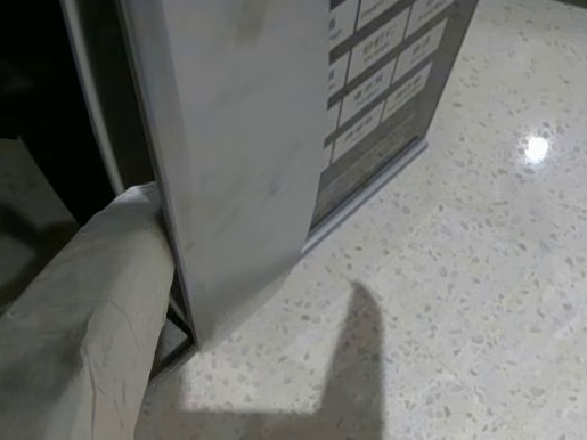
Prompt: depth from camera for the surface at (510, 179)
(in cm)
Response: 31.5 centimetres.

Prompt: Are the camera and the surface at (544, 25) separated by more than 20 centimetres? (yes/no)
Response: Yes.

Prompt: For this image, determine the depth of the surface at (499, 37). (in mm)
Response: 350 millimetres.

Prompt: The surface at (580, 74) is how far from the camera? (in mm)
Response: 344 millimetres.

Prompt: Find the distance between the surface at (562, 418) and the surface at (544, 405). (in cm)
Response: 0.9 centimetres.

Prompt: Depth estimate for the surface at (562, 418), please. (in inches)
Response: 10.6 inches.

